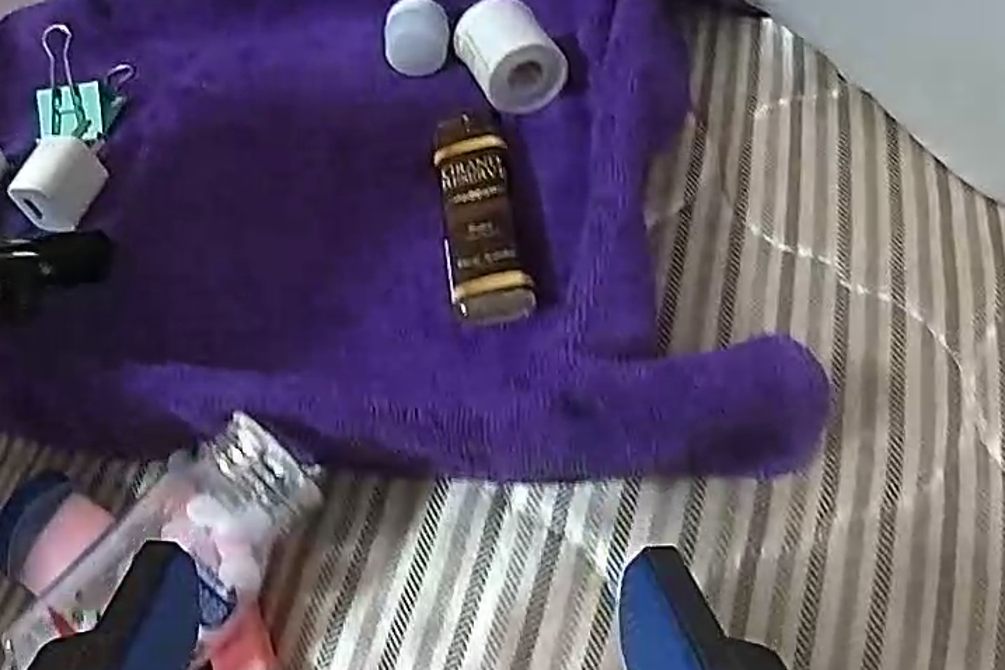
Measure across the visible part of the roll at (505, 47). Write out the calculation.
Actual size ≈ 4.1 cm
Opposite edges: (477, 4), (546, 107)
Size in pixels = sqrt((546 - 477)^2 + (107 - 4)^2) = 124 px
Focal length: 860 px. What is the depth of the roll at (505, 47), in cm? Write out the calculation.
Depth = focal length * actual size / size in pixels = 860 * 4.1 / 124 = 28.4 cm
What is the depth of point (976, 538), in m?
0.17
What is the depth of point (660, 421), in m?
0.17
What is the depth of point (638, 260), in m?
0.20
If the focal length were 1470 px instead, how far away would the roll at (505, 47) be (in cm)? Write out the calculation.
Depth = focal length * actual size / size in pixels = 1470 * 4.1 / 124 = 48.6 cm
